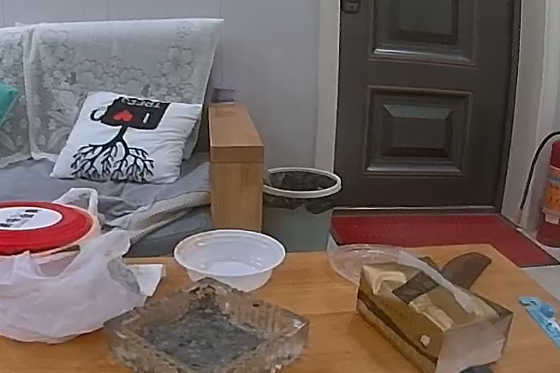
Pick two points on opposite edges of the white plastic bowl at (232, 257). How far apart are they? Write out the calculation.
Physical size ≈ 13.5 cm
Opposite edges: (177, 245), (275, 267)
Size in pixels = √((275 − 177)² + (267 − 245)²) = 100 px
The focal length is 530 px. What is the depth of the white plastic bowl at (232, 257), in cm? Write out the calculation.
Distance from the camera = focal length × physical size ÷ size in pixels = 530 × 13.5 ÷ 100 = 71.5 cm
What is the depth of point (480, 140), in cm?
216.5
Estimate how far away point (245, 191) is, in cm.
118.7
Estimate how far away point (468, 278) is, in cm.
67.3
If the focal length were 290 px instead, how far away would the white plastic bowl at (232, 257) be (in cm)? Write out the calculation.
Distance from the camera = focal length × physical size ÷ size in pixels = 290 × 13.5 ÷ 100 = 39.1 cm
